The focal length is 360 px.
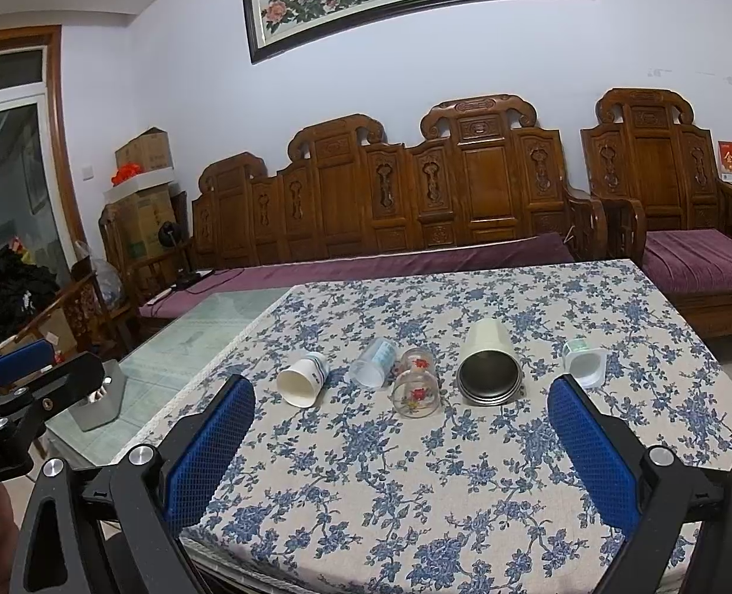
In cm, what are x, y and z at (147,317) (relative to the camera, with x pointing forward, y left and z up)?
(162.6, 113.2, -11.7)

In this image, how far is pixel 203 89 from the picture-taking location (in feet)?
5.973

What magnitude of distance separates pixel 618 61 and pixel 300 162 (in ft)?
5.436

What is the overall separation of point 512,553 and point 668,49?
1.967 meters

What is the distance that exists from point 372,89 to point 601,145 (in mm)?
1094

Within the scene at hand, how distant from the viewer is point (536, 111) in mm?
1312

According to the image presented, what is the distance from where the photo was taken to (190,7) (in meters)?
1.607

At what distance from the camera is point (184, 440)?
0.082 metres

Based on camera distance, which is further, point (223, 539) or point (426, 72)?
point (426, 72)

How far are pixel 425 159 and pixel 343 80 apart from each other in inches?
23.19

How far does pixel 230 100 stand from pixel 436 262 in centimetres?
153.2

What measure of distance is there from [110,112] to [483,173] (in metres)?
2.582

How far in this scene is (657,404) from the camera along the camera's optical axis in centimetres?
35.5

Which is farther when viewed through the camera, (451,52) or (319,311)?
(451,52)

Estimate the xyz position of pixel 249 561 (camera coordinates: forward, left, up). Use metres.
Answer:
(0.334, 0.149, -0.319)

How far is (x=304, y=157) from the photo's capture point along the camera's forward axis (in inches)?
69.19

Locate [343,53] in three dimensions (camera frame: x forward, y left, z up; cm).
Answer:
(150.0, 13.8, 119.4)

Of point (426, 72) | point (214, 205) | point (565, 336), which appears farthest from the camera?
point (214, 205)

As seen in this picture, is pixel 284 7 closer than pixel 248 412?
No

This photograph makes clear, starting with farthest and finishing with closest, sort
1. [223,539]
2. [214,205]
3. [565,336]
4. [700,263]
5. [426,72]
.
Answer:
[214,205] > [426,72] > [700,263] > [565,336] > [223,539]

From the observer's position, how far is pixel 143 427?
0.567 m

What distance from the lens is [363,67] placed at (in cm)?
150.1

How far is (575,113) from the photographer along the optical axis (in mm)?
1246
